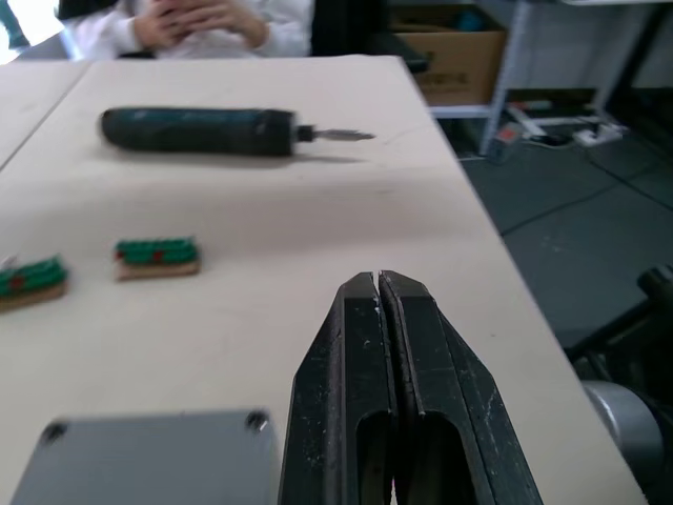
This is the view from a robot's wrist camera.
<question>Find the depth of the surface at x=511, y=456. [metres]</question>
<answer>That's 0.056 metres.</answer>
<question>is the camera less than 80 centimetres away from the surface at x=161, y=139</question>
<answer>yes</answer>
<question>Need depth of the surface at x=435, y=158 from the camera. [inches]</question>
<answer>Approximately 14.9 inches.</answer>
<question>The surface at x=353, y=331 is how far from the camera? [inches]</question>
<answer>Approximately 2.7 inches.</answer>
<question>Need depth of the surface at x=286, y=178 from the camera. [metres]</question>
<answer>Around 0.340 metres.</answer>
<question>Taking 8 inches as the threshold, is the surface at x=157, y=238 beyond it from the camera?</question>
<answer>yes</answer>
